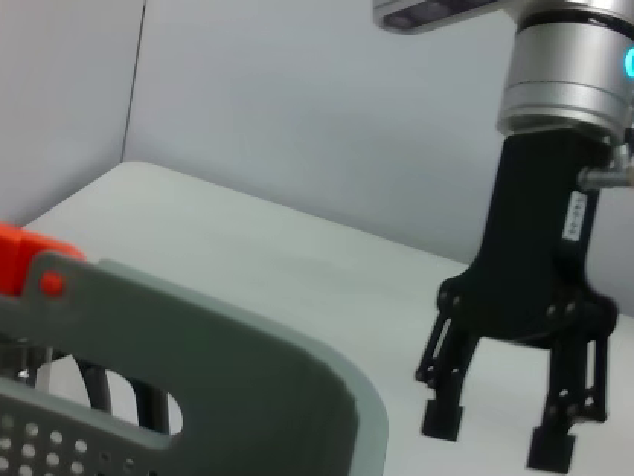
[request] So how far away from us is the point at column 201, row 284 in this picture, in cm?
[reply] Approximately 73.0 centimeters.
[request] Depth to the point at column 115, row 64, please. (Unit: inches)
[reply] Somewhere near 33.7 inches.
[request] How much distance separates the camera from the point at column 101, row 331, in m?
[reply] About 0.328 meters from the camera.
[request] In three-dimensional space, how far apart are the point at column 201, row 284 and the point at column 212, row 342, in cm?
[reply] Estimated: 41.5 centimeters.
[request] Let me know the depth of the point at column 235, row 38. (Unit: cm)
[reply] It's 87.9 centimeters away.
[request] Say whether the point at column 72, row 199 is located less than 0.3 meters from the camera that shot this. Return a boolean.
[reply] false
